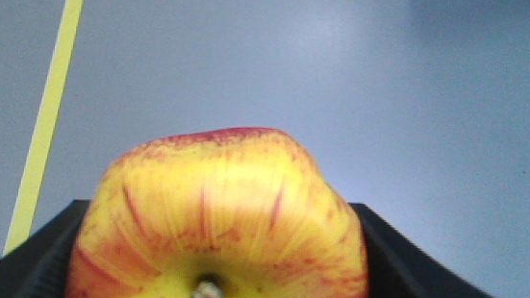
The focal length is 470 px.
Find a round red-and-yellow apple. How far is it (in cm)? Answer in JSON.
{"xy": [218, 252], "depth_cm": 9.1}
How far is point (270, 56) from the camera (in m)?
1.350
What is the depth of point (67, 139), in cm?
132.2
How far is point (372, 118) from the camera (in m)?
1.234
